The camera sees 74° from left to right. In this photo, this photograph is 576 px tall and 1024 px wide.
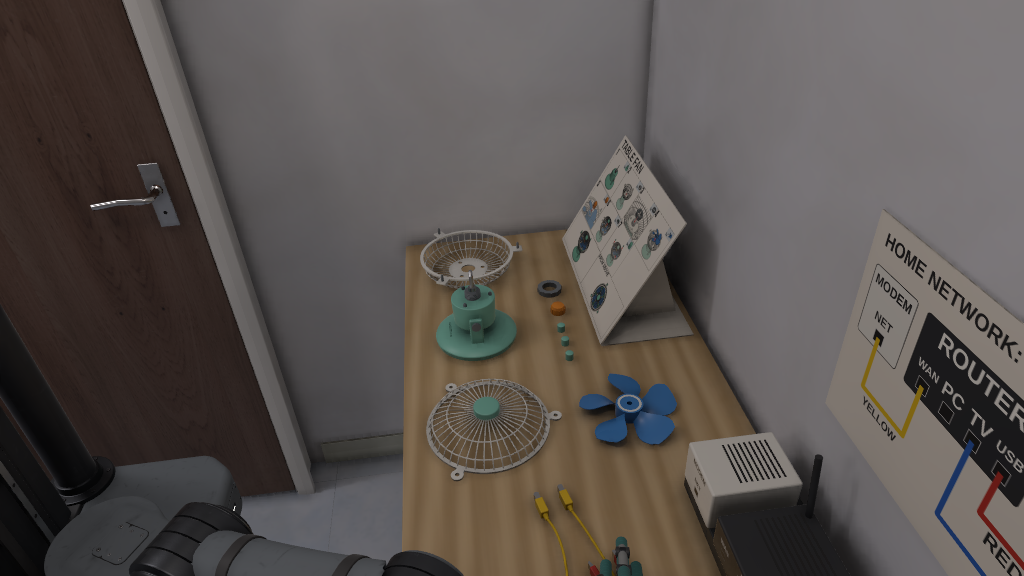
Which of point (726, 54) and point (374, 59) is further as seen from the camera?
point (374, 59)

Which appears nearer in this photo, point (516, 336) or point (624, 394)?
point (624, 394)

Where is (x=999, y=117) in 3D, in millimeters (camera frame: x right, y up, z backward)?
(423, 148, -588)

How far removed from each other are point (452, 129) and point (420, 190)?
174 mm

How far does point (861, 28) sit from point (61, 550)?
1119 mm

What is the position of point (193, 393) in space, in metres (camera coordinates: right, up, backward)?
(-0.840, -0.278, -1.789)

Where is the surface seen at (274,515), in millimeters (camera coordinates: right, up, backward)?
(-694, -665, -1982)

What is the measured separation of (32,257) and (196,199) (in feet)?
1.34

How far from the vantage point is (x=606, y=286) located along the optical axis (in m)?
1.41

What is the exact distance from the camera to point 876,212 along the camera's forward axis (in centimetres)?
77.5

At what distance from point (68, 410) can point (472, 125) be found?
50.72 inches

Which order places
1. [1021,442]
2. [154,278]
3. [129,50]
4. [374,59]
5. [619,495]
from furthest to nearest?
[154,278] > [374,59] > [129,50] > [619,495] > [1021,442]

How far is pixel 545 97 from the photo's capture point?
1562 millimetres

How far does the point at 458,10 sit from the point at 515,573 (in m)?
1.10

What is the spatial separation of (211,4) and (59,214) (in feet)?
1.85

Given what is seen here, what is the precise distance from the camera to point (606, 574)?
90.1 cm

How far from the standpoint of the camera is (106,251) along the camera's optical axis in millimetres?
1530

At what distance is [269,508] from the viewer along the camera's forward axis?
2.00 metres

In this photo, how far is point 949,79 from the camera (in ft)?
2.10

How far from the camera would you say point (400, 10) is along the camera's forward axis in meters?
1.42

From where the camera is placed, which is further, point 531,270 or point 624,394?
point 531,270

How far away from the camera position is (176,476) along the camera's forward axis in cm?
100.0

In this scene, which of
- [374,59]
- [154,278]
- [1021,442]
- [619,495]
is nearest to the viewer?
[1021,442]
